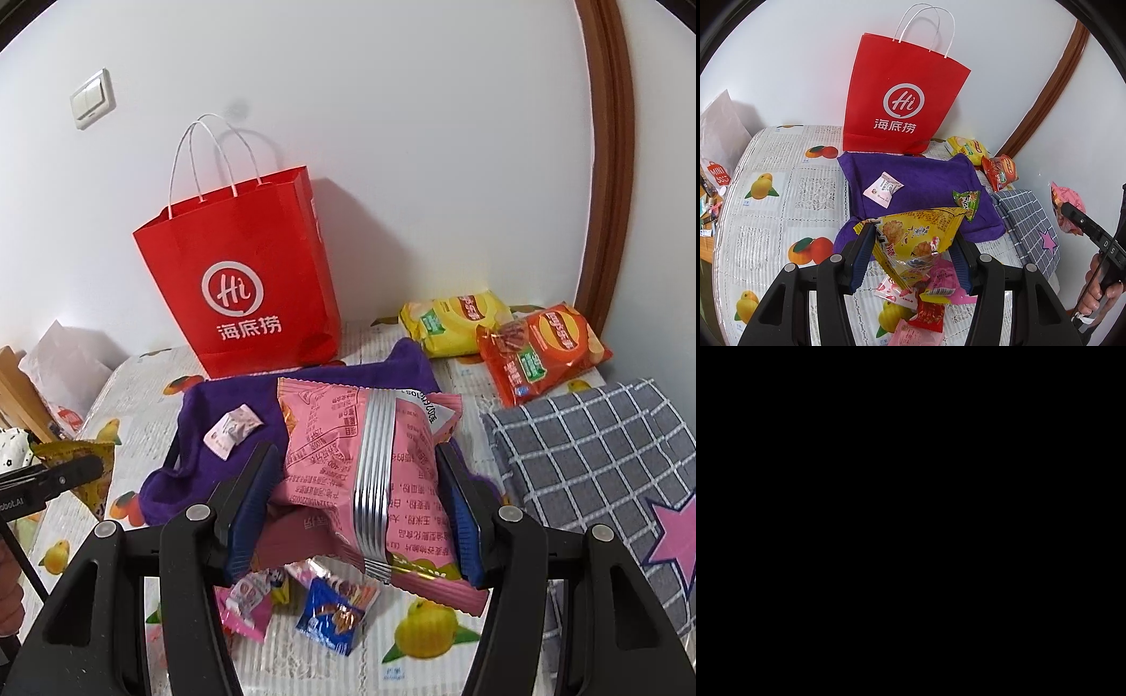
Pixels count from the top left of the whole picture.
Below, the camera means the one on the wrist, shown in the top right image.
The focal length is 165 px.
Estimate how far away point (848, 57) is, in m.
0.283
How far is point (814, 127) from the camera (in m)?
0.394
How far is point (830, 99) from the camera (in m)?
0.361
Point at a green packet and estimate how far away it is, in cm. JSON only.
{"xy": [967, 201], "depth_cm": 34.5}
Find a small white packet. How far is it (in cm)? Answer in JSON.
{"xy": [883, 189], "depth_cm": 31.7}
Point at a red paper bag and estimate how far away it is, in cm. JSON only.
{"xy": [902, 106], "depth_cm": 31.4}
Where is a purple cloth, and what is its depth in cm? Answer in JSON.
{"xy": [921, 184], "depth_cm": 38.6}
